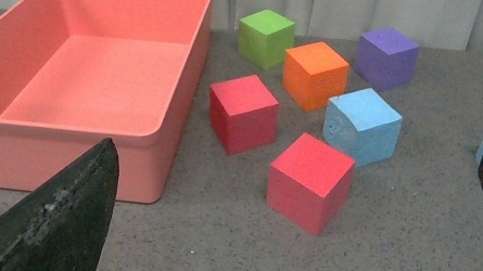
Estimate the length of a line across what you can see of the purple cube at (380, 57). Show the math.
True size ≈ 8.1 cm
Opposite edges: (357, 52), (414, 66)
Apparent size = √((414 − 357)² + (66 − 52)²) = 59 px
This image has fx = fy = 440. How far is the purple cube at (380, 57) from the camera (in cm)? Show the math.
Depth = focal length × true size / apparent size = 440 × 8.1 / 59 = 60.4 cm
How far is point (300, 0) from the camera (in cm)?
71.2
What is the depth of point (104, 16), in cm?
66.2
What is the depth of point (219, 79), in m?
0.611
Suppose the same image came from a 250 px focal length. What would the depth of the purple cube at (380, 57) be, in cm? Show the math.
Depth = focal length × true size / apparent size = 250 × 8.1 / 59 = 34.3 cm
